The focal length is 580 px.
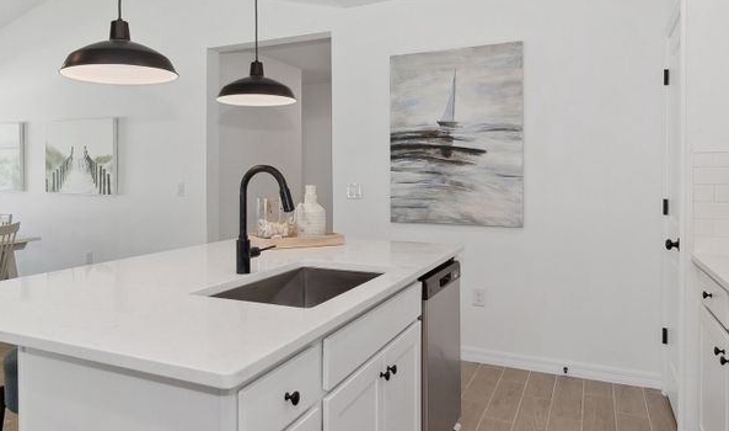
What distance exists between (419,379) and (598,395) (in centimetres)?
168

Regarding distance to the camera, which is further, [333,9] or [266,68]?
[266,68]

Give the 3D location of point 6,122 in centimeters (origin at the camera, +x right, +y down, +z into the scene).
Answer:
(-390, -101, 583)

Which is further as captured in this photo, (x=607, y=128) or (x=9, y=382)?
(x=607, y=128)

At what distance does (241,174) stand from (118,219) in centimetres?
126

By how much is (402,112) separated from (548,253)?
1.33 meters

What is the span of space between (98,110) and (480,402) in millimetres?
4318

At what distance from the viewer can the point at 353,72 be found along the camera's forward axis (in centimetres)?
426

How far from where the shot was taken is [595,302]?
12.4 feet

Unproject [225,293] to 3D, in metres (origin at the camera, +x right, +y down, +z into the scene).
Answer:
(-0.47, 0.26, 1.92)

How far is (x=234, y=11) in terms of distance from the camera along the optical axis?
4.70 m

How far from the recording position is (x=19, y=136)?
5748 mm

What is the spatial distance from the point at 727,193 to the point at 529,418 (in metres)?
1.43

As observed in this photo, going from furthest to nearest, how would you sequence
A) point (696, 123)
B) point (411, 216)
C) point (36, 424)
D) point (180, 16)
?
point (180, 16)
point (411, 216)
point (696, 123)
point (36, 424)

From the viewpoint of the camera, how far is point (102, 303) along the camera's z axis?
1565 mm

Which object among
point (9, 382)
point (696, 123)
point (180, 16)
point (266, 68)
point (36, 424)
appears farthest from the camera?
point (266, 68)

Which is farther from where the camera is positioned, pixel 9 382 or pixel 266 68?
pixel 266 68

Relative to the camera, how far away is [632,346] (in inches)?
147

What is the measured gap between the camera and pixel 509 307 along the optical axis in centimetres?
399

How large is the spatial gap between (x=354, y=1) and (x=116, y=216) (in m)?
3.04

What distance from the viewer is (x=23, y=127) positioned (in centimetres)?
576

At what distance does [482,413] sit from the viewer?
3.21 meters

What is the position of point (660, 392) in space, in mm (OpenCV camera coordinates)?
(1677, 1005, 3625)
